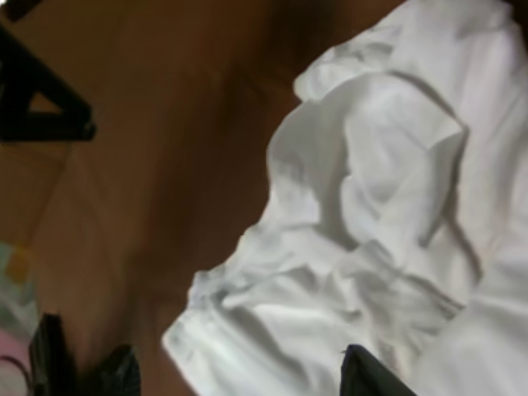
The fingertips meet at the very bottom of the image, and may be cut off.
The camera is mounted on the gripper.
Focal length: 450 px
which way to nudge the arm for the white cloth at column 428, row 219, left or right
right
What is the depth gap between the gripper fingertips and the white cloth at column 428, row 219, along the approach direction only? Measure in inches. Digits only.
4
